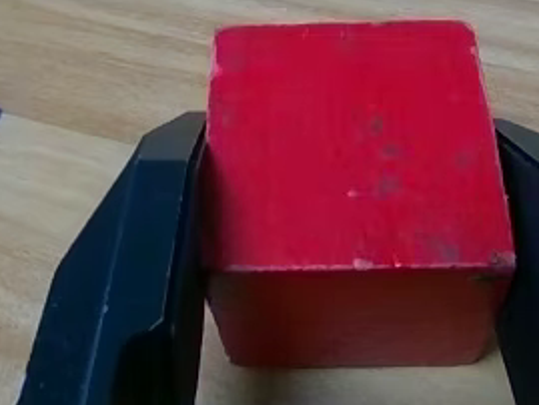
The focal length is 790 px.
How wide should I open the fingers to get around the red block, in centimeters? Round it. Roughly 4 cm.
How far into the scene is the red block, counting from the camera, in centimeters? Round it. Approximately 10 cm.
